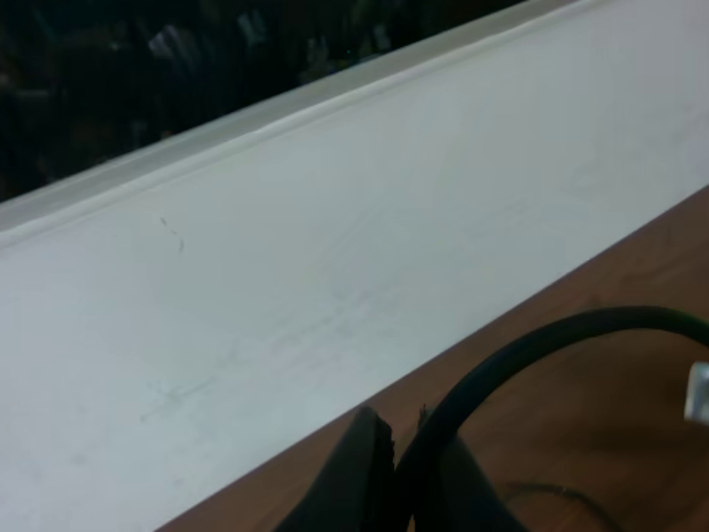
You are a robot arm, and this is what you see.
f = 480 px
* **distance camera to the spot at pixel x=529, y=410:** 20.9 inches
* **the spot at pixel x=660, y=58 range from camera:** 25.0 inches
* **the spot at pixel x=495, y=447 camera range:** 19.9 inches
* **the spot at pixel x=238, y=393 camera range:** 21.5 inches
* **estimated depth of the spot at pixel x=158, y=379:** 19.9 inches
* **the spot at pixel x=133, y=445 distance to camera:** 20.4 inches
